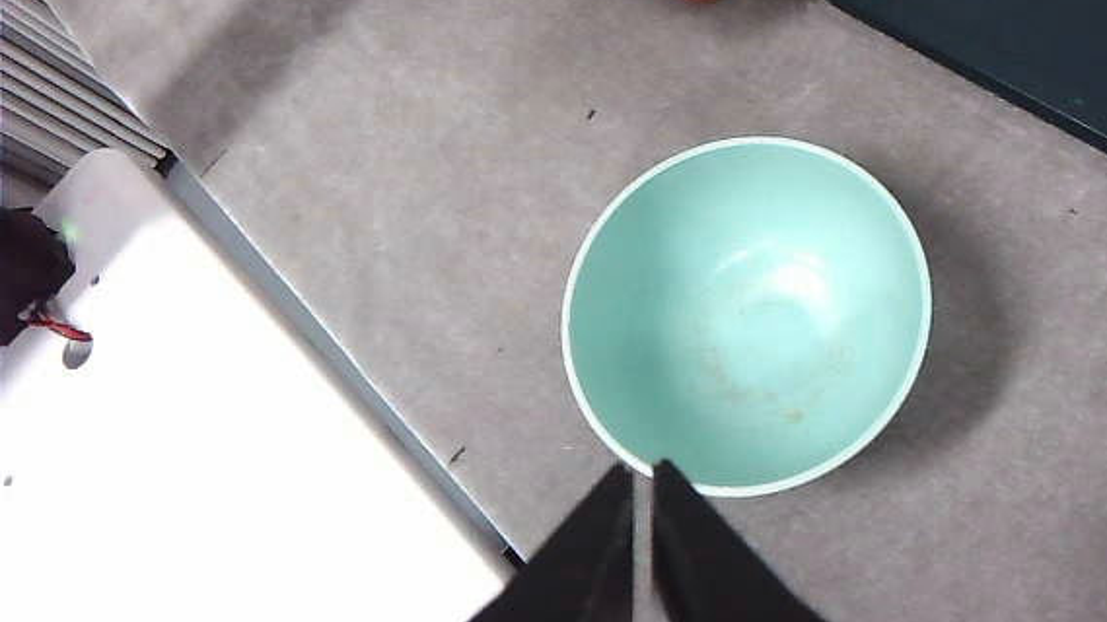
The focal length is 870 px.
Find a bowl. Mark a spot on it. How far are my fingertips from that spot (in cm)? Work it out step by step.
Where the fingertips would meet: pixel (645, 491), depth ≈ 12.3 cm
Bowl: pixel (749, 315), depth ≈ 33.4 cm
Ahead = object depth − fingertip depth = 33.4 − 12.3 = 21.1 cm
Right of the fingertips ≈ 4.2 cm
Down from the fingertips ≈ -1.6 cm
Distance = √(ahead² + right² + down²) = √(21.1² + 4.2² + (-1.6)²) = 21.6 cm
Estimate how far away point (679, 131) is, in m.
0.37
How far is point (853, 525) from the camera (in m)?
0.30
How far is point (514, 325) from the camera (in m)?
0.37
